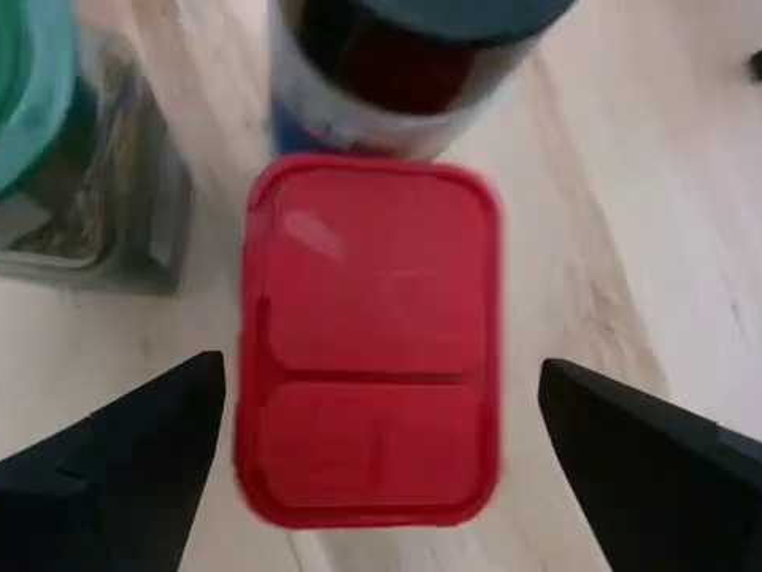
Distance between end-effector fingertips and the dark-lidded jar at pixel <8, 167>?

3.0 inches.

